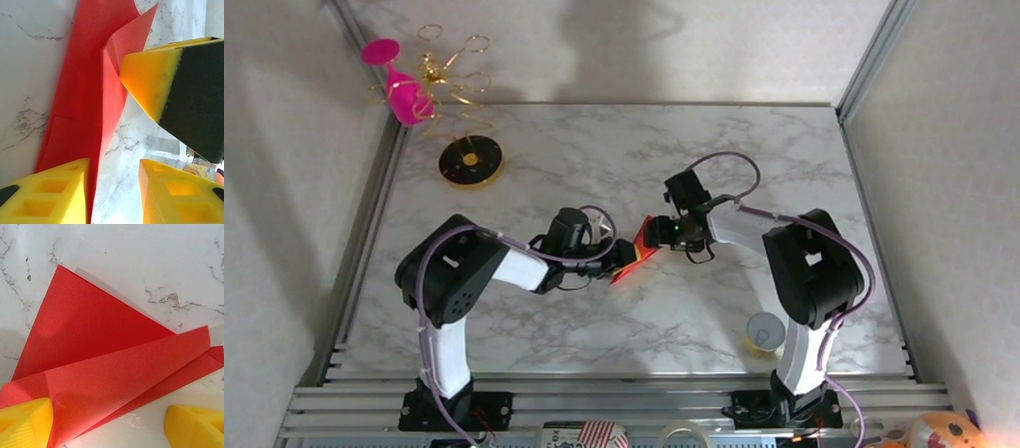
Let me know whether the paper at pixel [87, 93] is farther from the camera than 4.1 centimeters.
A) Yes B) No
A) Yes
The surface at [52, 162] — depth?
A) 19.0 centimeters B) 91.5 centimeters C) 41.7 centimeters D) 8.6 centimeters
D) 8.6 centimeters
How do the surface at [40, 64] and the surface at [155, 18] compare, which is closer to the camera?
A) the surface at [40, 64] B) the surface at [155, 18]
A) the surface at [40, 64]
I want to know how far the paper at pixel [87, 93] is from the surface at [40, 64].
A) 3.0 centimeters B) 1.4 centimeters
A) 3.0 centimeters
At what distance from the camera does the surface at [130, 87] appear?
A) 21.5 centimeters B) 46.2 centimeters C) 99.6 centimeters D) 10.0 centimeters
D) 10.0 centimeters
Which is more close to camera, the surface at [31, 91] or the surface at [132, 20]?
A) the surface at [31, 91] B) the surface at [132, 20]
A) the surface at [31, 91]
